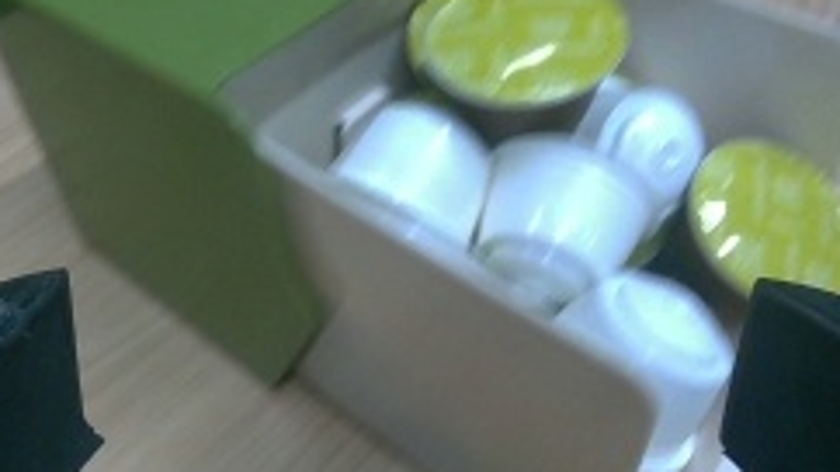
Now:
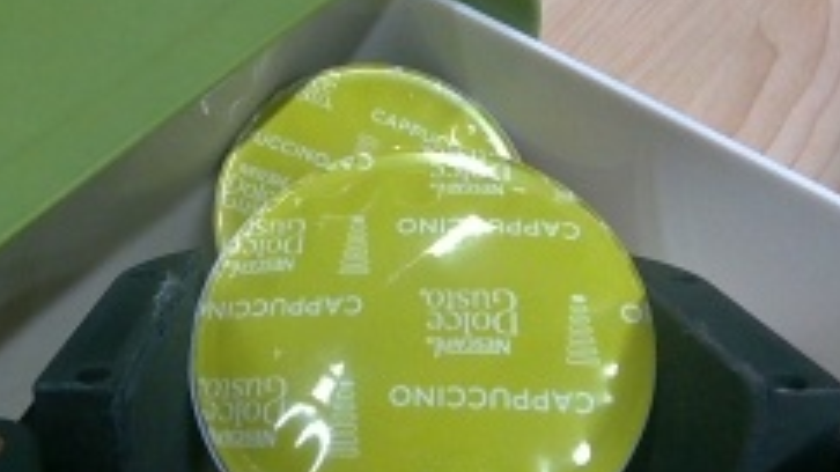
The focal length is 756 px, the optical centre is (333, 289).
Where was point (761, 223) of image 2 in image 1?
[682, 17]
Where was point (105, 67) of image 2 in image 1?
out of view
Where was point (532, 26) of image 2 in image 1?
out of view
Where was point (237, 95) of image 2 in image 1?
out of view
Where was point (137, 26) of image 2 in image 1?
out of view
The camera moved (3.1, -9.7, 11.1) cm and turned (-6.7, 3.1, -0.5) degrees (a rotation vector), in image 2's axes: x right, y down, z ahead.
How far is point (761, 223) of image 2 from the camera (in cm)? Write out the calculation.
Match in image 1: (682, 17)
Lens distortion: small
With the camera's turn undone = (682, 17) rotated by (6.7, -3.1, 0.5) degrees = (652, -77)
Disparity in y = -77 - 223 = -300 px
Pixels from centre = -77 - 289 = -366 px
Depth = (focal length * move down - pixels from centre * move ahead) / disparity = (756 * (-9.7) - (-366) * 11.1) / (-300) = (-7333.2 - (-4062.6)) / (-300) = -3270.6 / (-300) = 10.9 cm
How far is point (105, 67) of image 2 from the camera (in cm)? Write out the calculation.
Match in image 1: out of view, so can't triangulate
Depth by eye ~ 10.0 cm
